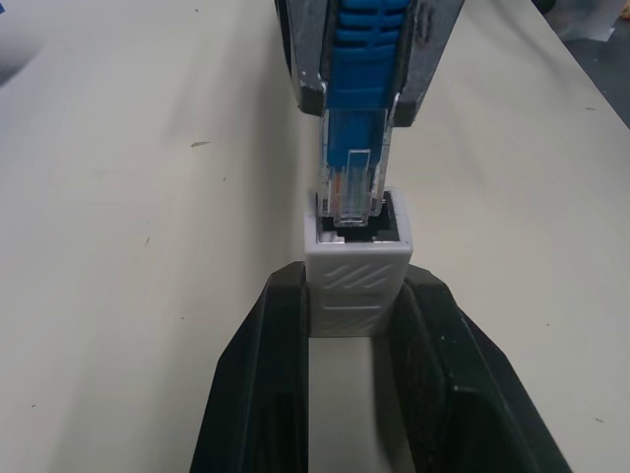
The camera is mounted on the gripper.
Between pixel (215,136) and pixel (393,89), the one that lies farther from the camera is pixel (215,136).
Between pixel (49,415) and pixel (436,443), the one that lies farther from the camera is pixel (49,415).
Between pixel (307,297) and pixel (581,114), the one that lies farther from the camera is pixel (581,114).
